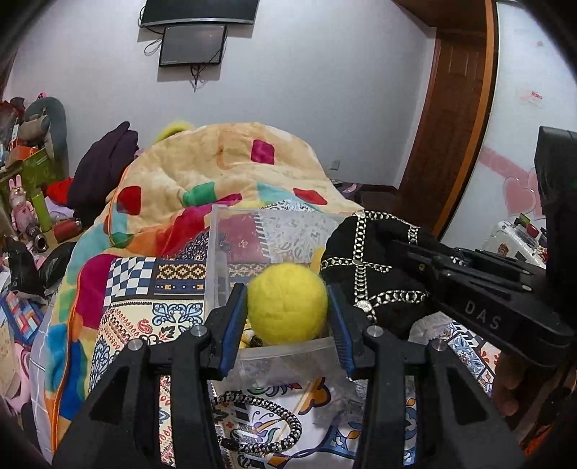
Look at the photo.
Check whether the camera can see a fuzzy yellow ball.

Yep.

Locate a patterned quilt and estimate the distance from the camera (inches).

(141, 285), 7.7 inches

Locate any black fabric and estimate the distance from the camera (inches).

(375, 259), 5.9 inches

